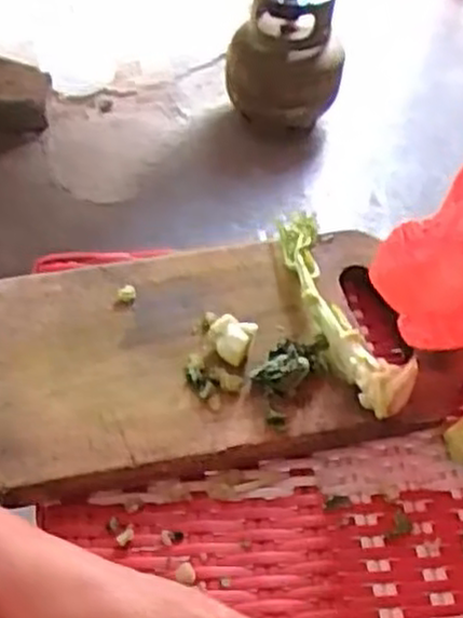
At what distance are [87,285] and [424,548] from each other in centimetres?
24.2

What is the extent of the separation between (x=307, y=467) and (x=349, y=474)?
0.076ft

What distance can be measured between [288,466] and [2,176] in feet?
4.84

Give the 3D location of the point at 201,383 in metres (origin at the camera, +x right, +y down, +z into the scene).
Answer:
(-0.017, 0.042, 0.441)

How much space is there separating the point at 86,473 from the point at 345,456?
0.14 m

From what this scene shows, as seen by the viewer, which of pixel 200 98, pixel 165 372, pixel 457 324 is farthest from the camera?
pixel 200 98

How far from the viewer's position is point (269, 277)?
504mm

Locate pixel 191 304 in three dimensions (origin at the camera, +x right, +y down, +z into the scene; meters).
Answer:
(-0.024, -0.001, 0.474)

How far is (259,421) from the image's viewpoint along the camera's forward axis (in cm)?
43.0

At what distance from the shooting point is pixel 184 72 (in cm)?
195.3

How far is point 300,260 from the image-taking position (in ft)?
1.63

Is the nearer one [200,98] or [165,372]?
[165,372]

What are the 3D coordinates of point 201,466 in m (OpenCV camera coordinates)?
(-0.016, 0.084, 0.421)

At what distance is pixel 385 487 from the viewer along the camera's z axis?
43.5cm

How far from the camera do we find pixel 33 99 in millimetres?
1716

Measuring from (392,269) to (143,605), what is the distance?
0.22 m

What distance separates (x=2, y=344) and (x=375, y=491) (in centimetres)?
22.2

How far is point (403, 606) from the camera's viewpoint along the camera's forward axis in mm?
391

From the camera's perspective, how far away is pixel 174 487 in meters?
0.42

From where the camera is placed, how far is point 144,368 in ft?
1.47

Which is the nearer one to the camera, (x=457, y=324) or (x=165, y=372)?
(x=457, y=324)

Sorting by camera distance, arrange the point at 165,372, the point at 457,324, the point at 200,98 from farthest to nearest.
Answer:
the point at 200,98 > the point at 165,372 > the point at 457,324
